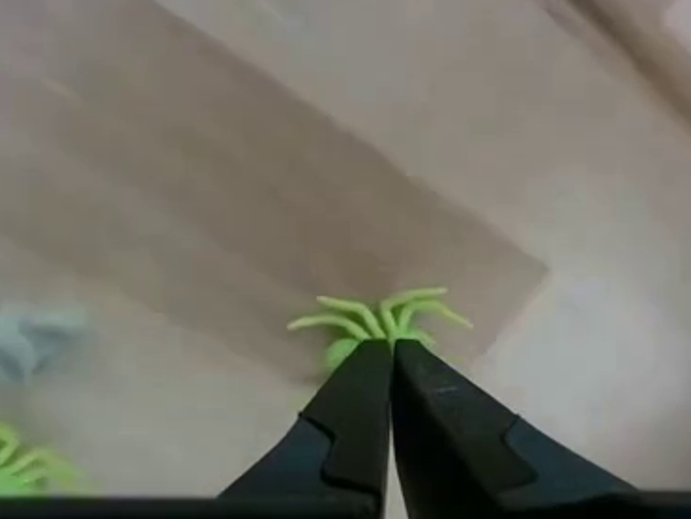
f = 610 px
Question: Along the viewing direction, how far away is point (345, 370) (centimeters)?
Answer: That's 9.0 cm.

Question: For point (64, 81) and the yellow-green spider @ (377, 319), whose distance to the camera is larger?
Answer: The farther one is the yellow-green spider @ (377, 319).

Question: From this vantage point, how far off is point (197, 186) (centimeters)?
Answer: Around 9.8 cm.

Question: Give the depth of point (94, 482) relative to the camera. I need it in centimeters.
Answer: Depth: 11.5 cm.

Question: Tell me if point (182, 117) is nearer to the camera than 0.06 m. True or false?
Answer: False

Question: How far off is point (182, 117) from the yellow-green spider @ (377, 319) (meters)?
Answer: Estimated: 0.048 m.

